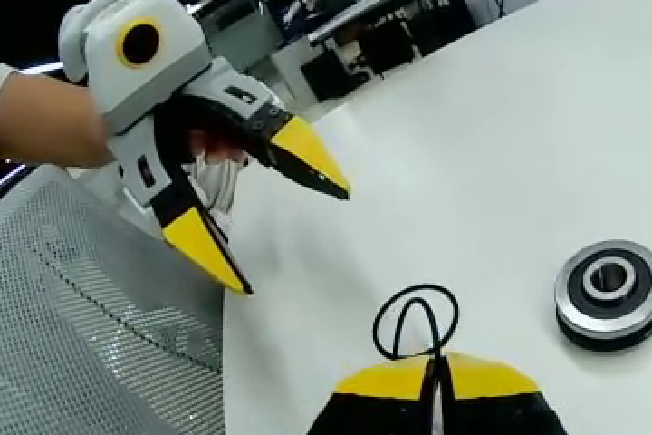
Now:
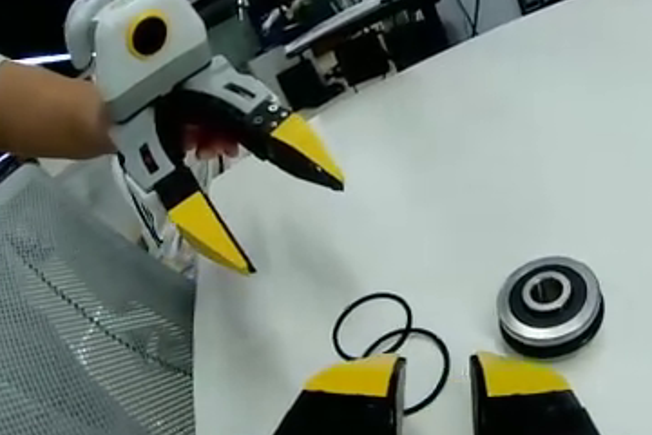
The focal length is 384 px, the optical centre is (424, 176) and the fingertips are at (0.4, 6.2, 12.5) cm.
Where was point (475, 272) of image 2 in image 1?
[524, 260]
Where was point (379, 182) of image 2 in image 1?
[407, 173]
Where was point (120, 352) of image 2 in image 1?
[149, 352]
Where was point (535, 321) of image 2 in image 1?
[597, 311]
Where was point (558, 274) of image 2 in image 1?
[621, 259]
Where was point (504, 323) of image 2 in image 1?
[562, 314]
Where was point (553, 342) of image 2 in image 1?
[616, 335]
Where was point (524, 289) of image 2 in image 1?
[584, 276]
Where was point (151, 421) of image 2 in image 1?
[182, 422]
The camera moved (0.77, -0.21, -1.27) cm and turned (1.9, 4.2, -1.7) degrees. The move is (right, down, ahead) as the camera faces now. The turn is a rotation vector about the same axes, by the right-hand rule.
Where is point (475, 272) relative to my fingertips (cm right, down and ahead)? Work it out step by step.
In image 1: (524, 260)
Lens distortion: too large to triangulate
Estimated depth ≈ 18.8 cm
Right of the camera ≈ 2.6 cm
Down from the camera ≈ 4.9 cm
From the fingertips = (right, down, depth) - fingertips = (2.6, 4.9, 18.8) - (0.4, 6.2, 12.5) = (2.2, -1.3, 6.3) cm
Would closing now pinch that exact spot? no
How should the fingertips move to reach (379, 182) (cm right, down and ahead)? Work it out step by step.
In image 1: (407, 173)
Lens distortion: small
Corrected for the turn = (407, 173) rotated by (-1.9, -4.2, 1.7) degrees = (379, 185)
Disparity in y = 185 - 182 = 3 px, too small to triangulate
Estimated depth ≈ 30.7 cm
Right of the camera = (x - centre x) * depth / focal length = (379 - 424) * 30.7 / 384 = -3.6 cm
Down from the camera = (y - centre y) * depth / focal length = (182 - 176) * 30.7 / 384 = 0.5 cm
From the fingertips = (right, down, depth) - fingertips = (-3.6, 0.5, 30.7) - (0.4, 6.2, 12.5) = (-4.0, -5.7, 18.2) cm
Would closing now pinch that exact spot? no
